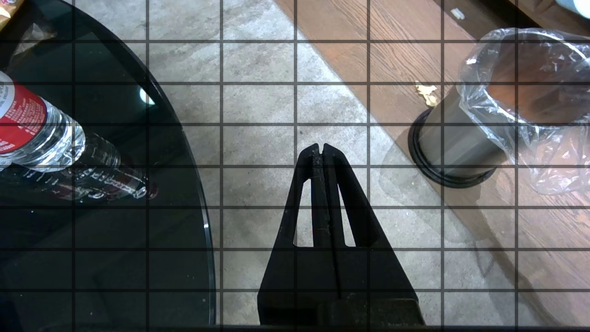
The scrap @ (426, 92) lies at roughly 85.2 cm from the camera.
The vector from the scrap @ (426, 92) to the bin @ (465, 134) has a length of 29.5 cm.
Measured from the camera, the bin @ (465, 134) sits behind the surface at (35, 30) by 22.6 cm.
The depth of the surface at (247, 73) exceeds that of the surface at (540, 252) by 17.0 cm.
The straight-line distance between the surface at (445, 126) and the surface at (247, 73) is 55.6 cm.
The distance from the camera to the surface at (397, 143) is 80.2 cm.
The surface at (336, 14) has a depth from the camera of 95.1 cm.
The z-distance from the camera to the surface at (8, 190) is 31.6 cm.
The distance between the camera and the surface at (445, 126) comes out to 64.8 cm.
